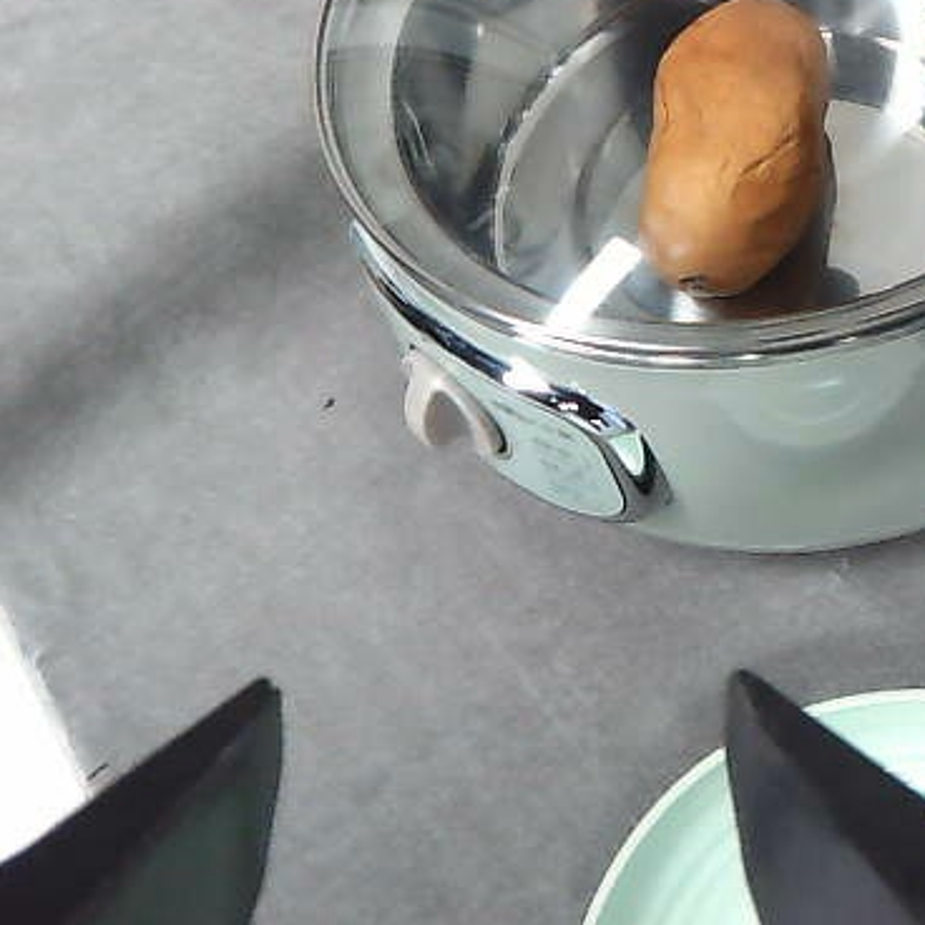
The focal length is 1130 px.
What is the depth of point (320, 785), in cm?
38.0
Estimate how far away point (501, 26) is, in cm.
39.5
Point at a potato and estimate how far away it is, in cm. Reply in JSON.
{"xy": [737, 169], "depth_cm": 31.9}
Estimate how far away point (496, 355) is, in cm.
29.1
